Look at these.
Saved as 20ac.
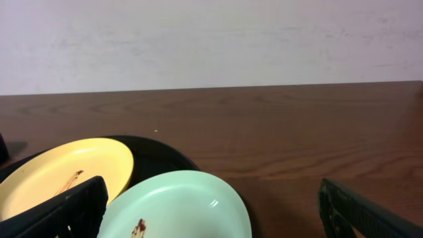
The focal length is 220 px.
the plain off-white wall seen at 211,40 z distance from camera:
55.9 cm
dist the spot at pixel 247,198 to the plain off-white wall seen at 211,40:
41.5 cm
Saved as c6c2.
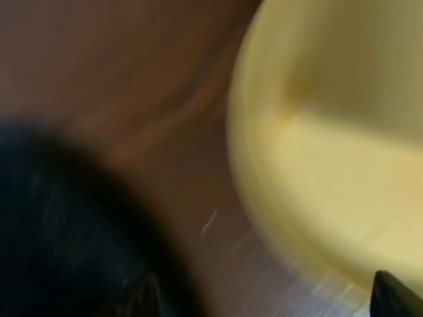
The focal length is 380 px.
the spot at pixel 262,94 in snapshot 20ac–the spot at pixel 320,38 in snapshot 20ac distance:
20.2 cm
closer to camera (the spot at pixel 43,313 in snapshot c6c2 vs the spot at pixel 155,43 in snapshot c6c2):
the spot at pixel 155,43 in snapshot c6c2
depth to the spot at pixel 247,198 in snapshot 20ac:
29.2 cm
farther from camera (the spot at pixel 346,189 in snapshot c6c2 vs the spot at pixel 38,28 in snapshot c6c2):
the spot at pixel 38,28 in snapshot c6c2
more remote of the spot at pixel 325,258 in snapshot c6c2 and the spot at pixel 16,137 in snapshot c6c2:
the spot at pixel 16,137 in snapshot c6c2
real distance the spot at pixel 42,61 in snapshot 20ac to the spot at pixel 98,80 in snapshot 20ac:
15.7 cm
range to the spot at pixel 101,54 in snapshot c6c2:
24.9 cm
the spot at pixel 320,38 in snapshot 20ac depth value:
54.7 cm
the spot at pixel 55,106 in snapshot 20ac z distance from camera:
58.4 cm
